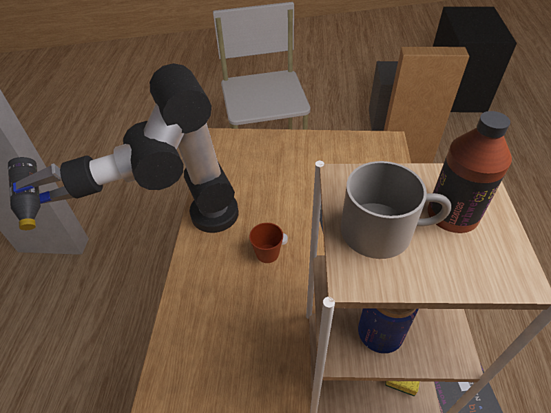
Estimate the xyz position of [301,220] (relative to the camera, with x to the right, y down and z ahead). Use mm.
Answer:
(73, 40, 1208)

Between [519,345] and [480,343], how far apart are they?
1.488 meters

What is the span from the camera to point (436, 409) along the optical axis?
2.812 feet

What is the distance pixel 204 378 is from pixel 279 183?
611 mm

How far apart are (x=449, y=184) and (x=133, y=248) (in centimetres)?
199.7

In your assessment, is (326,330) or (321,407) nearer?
(326,330)

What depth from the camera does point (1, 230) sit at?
6.887 feet

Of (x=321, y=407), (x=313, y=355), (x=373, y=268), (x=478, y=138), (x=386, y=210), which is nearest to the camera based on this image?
(x=478, y=138)

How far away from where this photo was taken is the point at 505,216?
1.850 feet

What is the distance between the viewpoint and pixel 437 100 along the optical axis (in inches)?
83.70

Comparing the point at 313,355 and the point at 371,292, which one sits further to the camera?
the point at 313,355

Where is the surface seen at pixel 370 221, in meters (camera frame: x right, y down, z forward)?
(0.107, 0.017, 0.478)

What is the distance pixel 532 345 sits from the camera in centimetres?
184.5

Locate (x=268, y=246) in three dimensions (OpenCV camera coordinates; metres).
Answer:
(-0.020, 0.107, 1.148)

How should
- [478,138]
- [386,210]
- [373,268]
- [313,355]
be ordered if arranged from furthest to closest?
[313,355]
[386,210]
[373,268]
[478,138]

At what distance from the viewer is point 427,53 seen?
6.425ft

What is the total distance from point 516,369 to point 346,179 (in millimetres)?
1642

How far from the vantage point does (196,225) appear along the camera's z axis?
1184 millimetres

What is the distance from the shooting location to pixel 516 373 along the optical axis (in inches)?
69.63

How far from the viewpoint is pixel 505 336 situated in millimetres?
1875

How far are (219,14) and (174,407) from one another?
1.900 m

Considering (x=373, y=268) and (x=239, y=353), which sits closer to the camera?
(x=373, y=268)

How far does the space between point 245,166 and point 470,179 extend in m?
0.942
